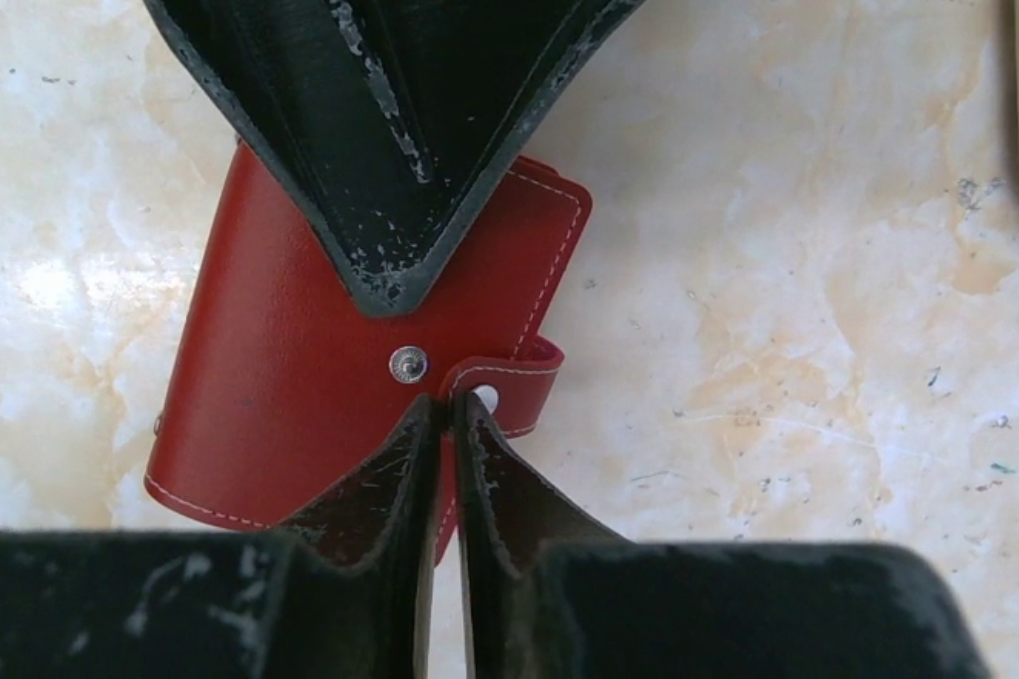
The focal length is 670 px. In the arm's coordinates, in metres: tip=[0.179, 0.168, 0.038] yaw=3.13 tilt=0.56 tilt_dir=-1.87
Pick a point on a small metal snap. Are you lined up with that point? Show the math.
Small metal snap: pixel (408, 364)
Where the gripper would land: (429, 356)
Gap right in the image ~ -0.008 m
Gap up in the image ~ 0.008 m
Image right, in the arm's axes = (cos(yaw), sin(yaw)) = (cos(3.13), sin(3.13)) = (-1.000, 0.012)
Image up, in the arm's axes = (-sin(yaw), cos(yaw)) = (-0.012, -1.000)
Move = gap right * image right + gap up * image up = -0.008 * (-1.000, 0.012) + 0.008 * (-0.012, -1.000) = (0.008, -0.008) m
Goal = tip + move = (0.179, 0.168) + (0.008, -0.008) = (0.187, 0.160) m
Length of the move = sqrt(0.008**2 + (-0.008)**2) = 0.011 m
Lined up (within 0.02 m)? 0.011 < 0.02, so yes
